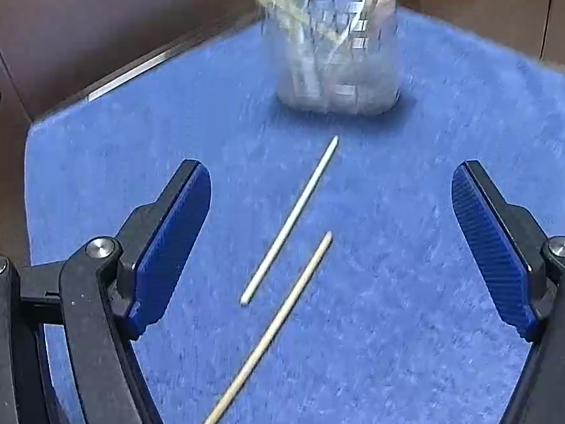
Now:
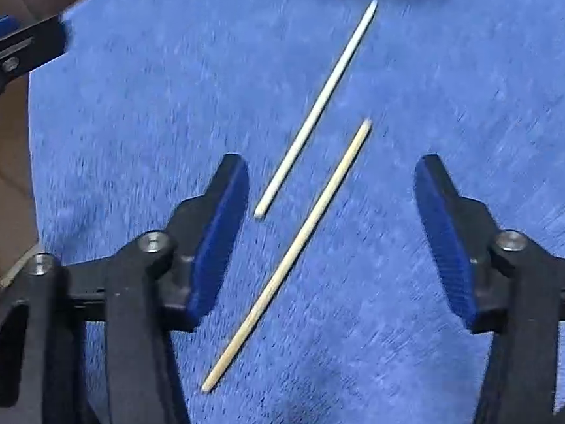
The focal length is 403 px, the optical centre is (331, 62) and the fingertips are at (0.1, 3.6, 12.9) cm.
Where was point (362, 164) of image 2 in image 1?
[325, 266]
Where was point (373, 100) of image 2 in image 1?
[334, 217]
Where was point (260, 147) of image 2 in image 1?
[243, 251]
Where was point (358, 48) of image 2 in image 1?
[323, 175]
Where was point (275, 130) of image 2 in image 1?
[256, 238]
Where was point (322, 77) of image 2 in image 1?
[294, 198]
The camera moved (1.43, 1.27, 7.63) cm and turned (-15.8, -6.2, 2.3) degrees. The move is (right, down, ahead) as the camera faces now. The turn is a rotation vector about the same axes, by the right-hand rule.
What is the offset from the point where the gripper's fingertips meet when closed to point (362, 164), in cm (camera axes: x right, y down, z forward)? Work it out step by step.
In image 1: (325, 266)
Lens distortion: too large to triangulate
Depth ≈ 24.1 cm
Right of the camera ≈ 1.9 cm
Down from the camera ≈ 6.3 cm
Offset = (right, down, depth) - fingertips = (1.9, 6.3, 24.1) - (0.1, 3.6, 12.9) = (1.8, 2.7, 11.2) cm
Between the fingers? no
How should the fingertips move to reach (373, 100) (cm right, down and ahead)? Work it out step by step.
In image 1: (334, 217)
Lens distortion: small
With the camera's turn undone = (334, 217) rotated by (15.8, 6.2, -2.3) degrees = (380, 98)
Disparity in x = 380 - 373 = 7 px, too small to triangulate
Depth ≈ 27.2 cm
Right of the camera = (x - centre x) · depth / focal length = (373 - 331) · 27.2 / 403 = 2.8 cm
Down from the camera = (y - centre y) · depth / focal length = (100 - 62) · 27.2 / 403 = 2.6 cm
Offset = (right, down, depth) - fingertips = (2.8, 2.6, 27.2) - (0.1, 3.6, 12.9) = (2.7, -1.0, 14.3) cm
Between the fingers? no
